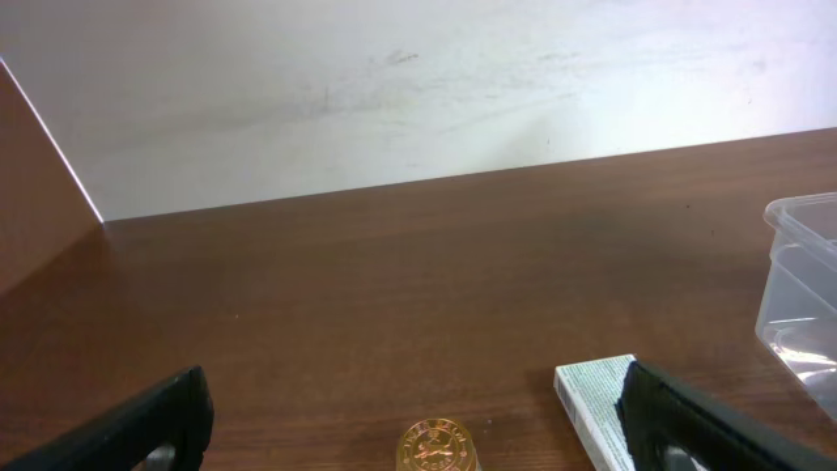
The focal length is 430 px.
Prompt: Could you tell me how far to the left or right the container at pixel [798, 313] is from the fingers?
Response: Right: 23 cm.

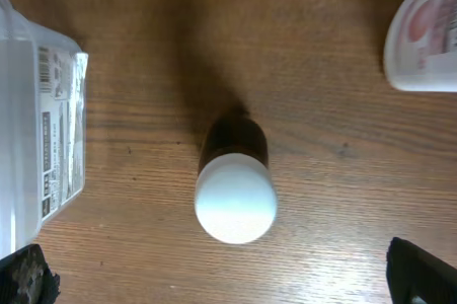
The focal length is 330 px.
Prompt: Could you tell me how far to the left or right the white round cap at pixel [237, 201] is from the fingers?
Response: Right: 1 cm.

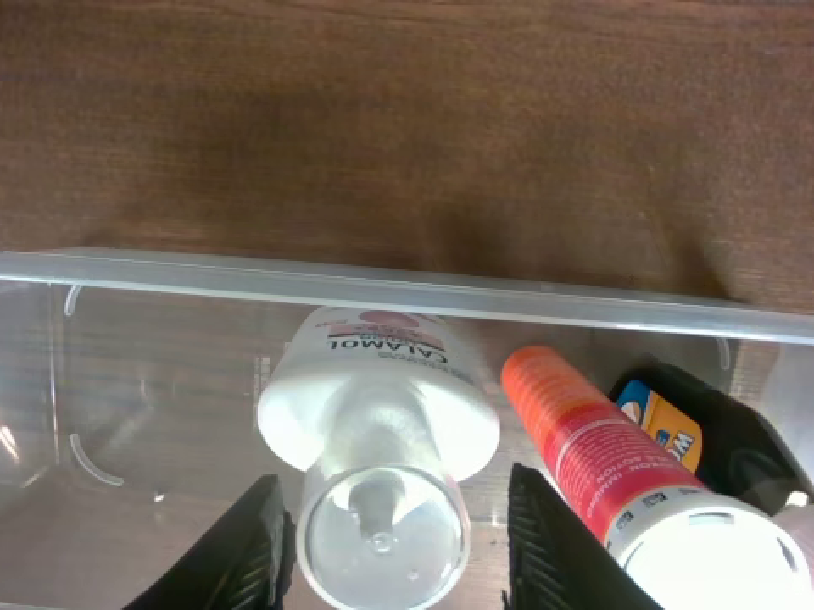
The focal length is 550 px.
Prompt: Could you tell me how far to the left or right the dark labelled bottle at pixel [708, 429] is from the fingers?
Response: Right: 11 cm.

